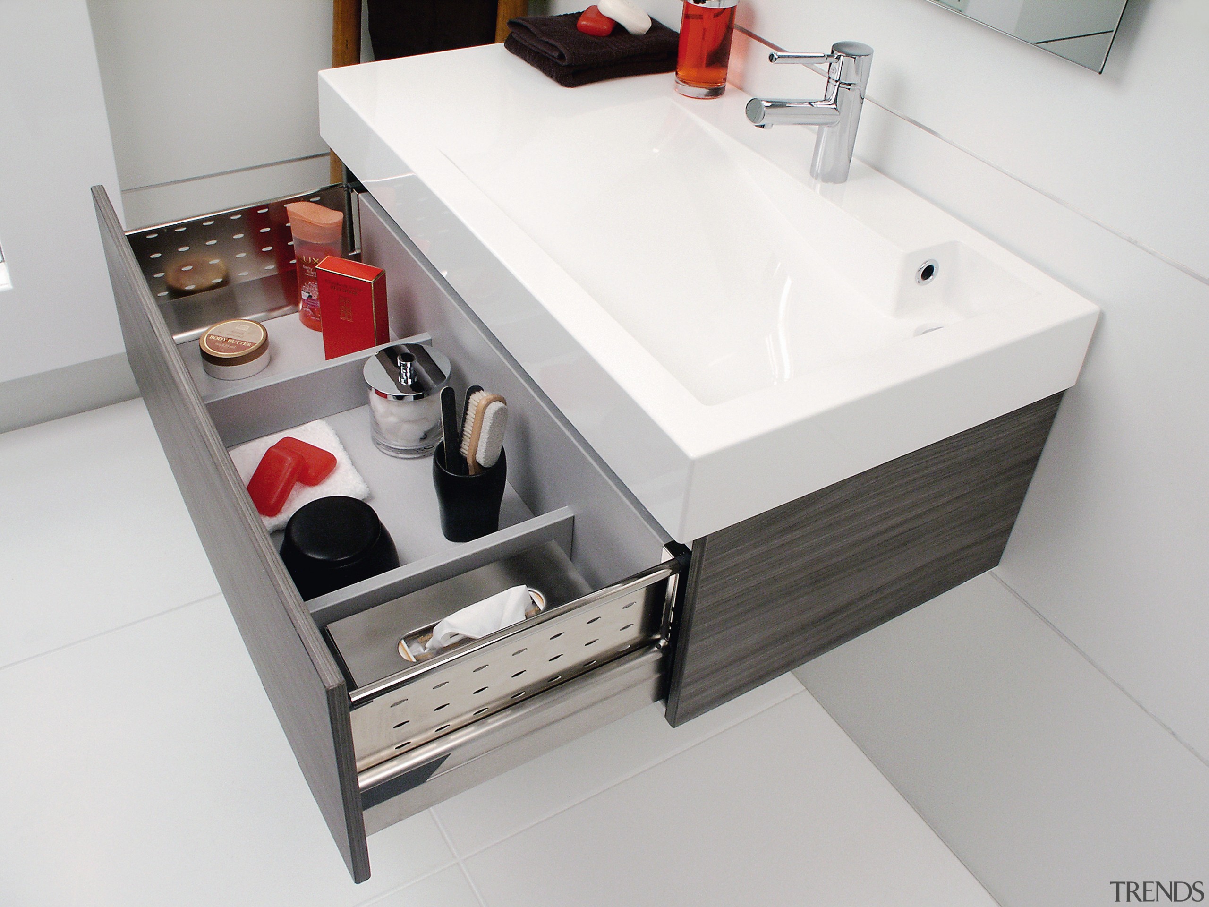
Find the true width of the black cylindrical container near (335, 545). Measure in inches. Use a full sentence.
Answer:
The black cylindrical container near (335, 545) is roughly 4.4 inches across.
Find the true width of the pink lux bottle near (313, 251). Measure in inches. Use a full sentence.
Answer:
The pink lux bottle near (313, 251) is roughly 2.3 inches across.
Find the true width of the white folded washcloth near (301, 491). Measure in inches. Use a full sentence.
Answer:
The white folded washcloth near (301, 491) is roughly 5.9 inches across.
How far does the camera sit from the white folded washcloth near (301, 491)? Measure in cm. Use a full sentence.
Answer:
The depth of the white folded washcloth near (301, 491) is 172.9 centimetres.
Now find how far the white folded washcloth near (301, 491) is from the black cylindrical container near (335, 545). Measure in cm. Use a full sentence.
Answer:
The distance of the black cylindrical container near (335, 545) from the white folded washcloth near (301, 491) is about 15.3 centimetres.
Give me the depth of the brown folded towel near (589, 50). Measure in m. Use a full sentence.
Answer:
The distance from the camera to the brown folded towel near (589, 50) is 1.813 metres.
